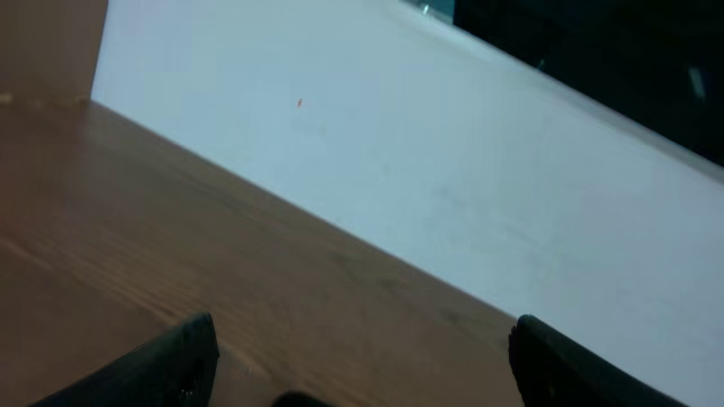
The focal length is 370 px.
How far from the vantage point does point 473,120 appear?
22.47 inches

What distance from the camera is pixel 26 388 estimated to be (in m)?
0.237

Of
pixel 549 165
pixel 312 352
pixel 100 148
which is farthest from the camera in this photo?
pixel 549 165

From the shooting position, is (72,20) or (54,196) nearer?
(54,196)

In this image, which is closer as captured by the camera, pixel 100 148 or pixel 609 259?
pixel 100 148

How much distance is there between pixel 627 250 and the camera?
1.993 ft

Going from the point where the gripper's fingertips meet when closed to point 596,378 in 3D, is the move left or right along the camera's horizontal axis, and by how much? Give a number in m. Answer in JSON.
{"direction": "right", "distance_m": 0.042}

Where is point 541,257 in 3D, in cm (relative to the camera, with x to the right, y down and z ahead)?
(30.3, 9.1, 62.6)

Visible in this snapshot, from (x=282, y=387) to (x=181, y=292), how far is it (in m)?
0.138

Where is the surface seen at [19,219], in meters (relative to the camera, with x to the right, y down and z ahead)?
(-0.328, 0.015, 0.346)

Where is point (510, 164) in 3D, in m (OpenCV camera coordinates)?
(0.234, -0.064, 0.585)

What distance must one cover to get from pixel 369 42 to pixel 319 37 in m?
0.077

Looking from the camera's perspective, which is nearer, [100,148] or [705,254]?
[100,148]

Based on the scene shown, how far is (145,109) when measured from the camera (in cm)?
62.5

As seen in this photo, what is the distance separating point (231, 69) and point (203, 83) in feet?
0.181

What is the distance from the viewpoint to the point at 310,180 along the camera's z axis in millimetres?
629

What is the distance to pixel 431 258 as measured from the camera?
2.133 feet

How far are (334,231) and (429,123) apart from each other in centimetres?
23.7

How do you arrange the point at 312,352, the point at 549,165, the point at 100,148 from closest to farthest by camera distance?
the point at 312,352, the point at 100,148, the point at 549,165

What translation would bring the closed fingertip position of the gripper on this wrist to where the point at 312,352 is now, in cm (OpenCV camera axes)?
(-5.2, 11.8, 28.2)

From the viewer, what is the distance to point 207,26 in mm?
572

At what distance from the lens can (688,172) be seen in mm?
563

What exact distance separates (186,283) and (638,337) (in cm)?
75.0

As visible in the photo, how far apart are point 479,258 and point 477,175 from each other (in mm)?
148

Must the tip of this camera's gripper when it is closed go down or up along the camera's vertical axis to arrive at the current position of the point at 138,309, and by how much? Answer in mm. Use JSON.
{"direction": "down", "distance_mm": 60}

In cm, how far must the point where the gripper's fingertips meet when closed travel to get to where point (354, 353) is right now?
33.6

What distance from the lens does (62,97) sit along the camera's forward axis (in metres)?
0.582
